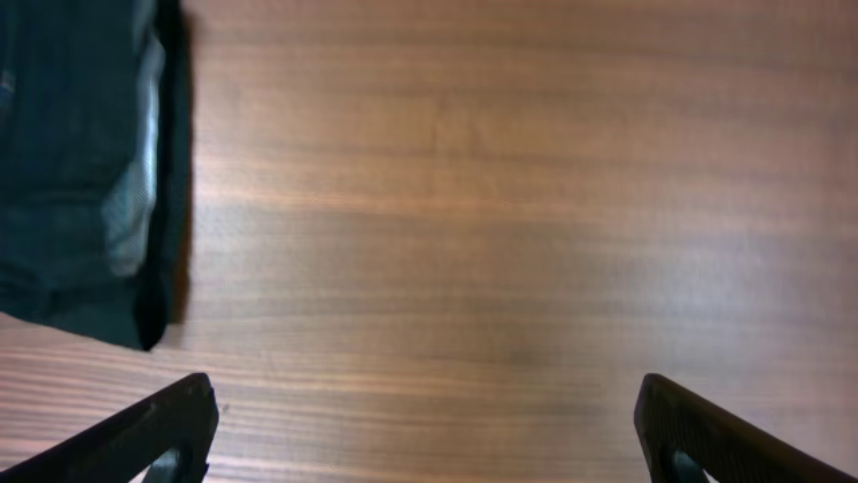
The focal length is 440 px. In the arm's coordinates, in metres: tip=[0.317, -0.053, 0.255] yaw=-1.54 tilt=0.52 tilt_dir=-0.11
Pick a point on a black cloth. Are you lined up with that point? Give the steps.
Black cloth: at (70, 61)
Spot straight below the gripper: (403, 300)
Error right in the image ~ -0.254 m
Error up in the image ~ 0.181 m
Image right, in the arm's axes = (cos(yaw), sin(yaw)) = (cos(-1.54), sin(-1.54)) = (0.031, -1.000)
Image up, in the arm's axes = (-sin(yaw), cos(yaw)) = (1.000, 0.031)
Move = error right * image right + error up * image up = -0.254 * (0.031, -1.000) + 0.181 * (1.000, 0.031) = (0.173, 0.260) m
New position = tip + move = (0.317, -0.053) + (0.173, 0.260) = (0.490, 0.207) m
Distance to move = sqrt(0.173**2 + 0.260**2) = 0.312 m
Lined up (within 0.02 m)? 0.312 >= 0.02, so no
